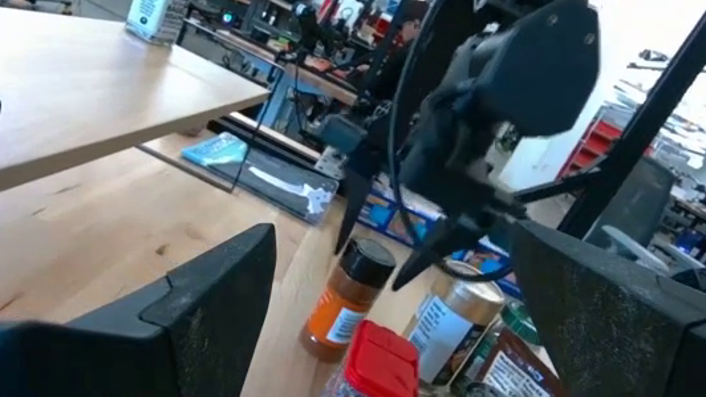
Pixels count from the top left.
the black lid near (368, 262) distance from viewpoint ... 0.347 m
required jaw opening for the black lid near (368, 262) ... 0.041 m
